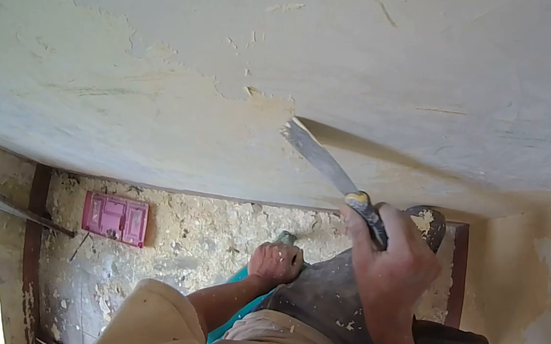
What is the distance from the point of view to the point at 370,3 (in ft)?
0.36

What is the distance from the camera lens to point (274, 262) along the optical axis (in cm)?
55.2

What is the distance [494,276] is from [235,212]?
0.84 metres

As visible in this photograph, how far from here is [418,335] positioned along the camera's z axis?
0.50 m

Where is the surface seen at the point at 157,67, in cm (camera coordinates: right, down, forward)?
(-8.8, -7.4, 19.7)

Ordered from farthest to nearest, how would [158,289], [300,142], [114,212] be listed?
[114,212] → [300,142] → [158,289]

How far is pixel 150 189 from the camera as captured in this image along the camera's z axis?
3.507 ft

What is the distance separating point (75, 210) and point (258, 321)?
1095 millimetres

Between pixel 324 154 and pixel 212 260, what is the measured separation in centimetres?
85.4

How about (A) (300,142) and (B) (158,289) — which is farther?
(A) (300,142)

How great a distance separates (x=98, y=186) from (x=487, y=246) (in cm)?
142.8

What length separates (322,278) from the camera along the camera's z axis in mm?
503

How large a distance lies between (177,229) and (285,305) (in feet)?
2.26

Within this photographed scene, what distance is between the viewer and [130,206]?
3.473 ft

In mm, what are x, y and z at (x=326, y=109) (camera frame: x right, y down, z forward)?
(39, -48, 227)

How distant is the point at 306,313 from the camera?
45.0cm

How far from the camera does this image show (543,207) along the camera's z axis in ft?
1.46

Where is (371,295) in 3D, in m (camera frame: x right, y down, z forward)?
(0.086, 0.116, 0.252)

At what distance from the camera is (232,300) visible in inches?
16.56

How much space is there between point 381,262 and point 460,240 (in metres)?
0.82

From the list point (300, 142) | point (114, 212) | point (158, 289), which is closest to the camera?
point (158, 289)
